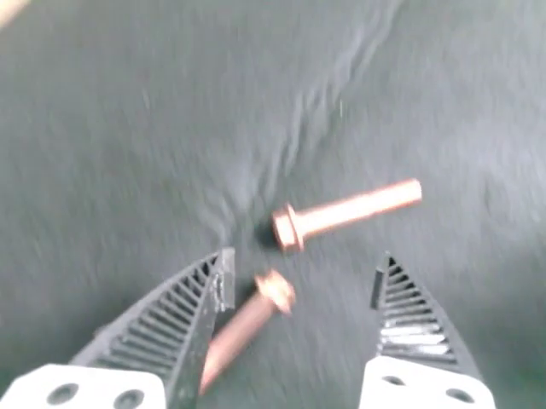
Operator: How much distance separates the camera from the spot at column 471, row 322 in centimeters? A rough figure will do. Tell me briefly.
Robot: The depth is 17 cm.
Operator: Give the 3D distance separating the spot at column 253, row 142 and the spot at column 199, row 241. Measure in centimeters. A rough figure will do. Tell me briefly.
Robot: Around 5 cm, point to point.
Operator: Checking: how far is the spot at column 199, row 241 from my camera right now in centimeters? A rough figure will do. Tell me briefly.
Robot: Close to 18 cm.
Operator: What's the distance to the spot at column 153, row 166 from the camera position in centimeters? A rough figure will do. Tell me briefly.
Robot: I'd estimate 18 cm.
